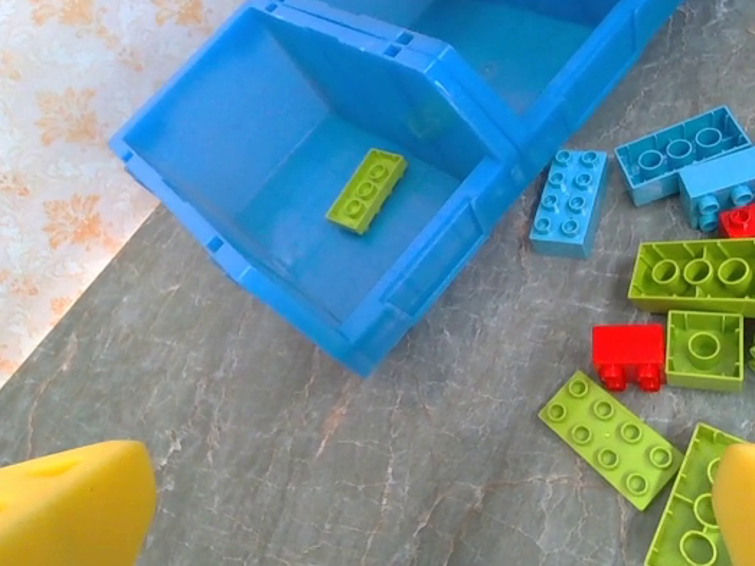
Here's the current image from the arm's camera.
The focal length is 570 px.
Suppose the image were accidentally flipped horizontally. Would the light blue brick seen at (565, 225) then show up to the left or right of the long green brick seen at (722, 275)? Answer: Right.
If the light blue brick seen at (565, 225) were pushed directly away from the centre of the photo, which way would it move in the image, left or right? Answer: Right.
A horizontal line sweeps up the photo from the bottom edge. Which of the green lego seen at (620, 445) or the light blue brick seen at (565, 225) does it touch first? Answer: The green lego.
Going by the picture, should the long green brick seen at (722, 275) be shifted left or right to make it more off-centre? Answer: Right.
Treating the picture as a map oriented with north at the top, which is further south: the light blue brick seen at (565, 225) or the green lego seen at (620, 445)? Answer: The green lego.
